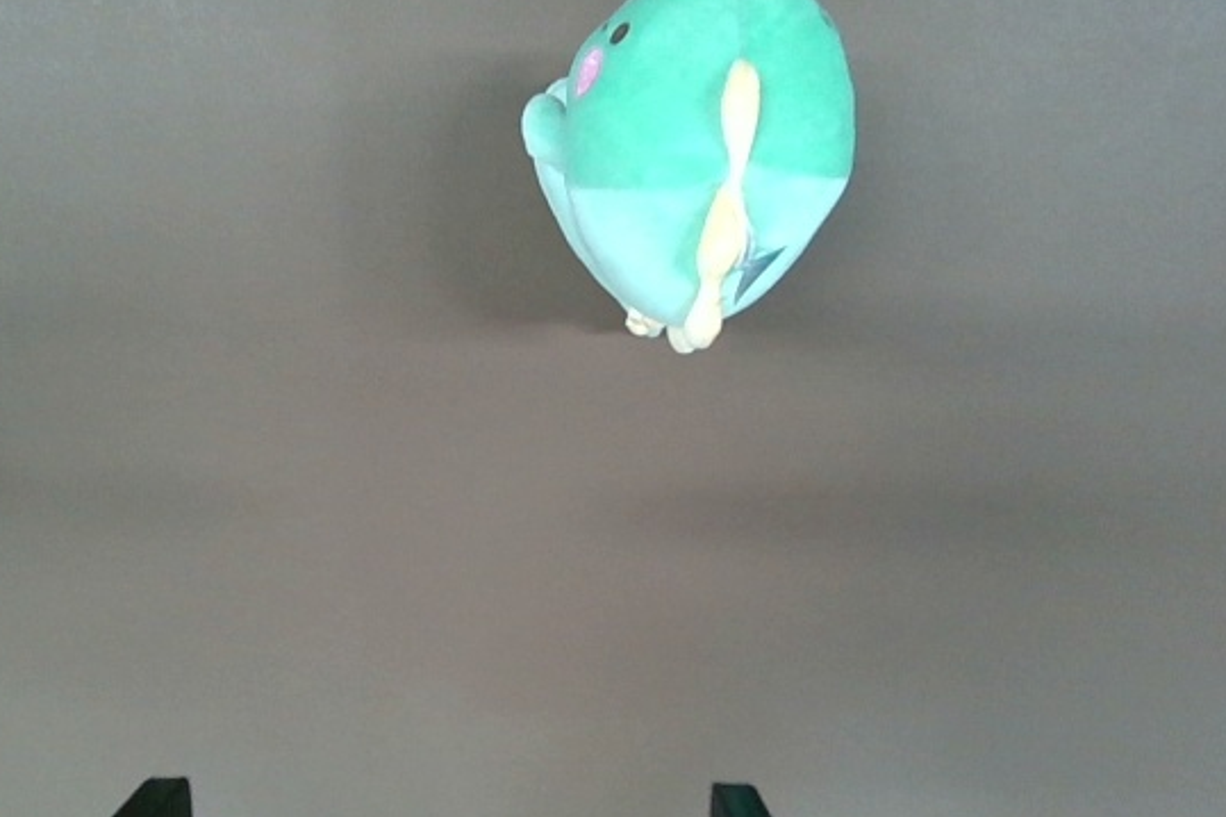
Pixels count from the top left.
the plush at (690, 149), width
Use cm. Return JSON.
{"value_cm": 11.7}
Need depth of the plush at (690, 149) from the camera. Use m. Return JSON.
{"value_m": 0.283}
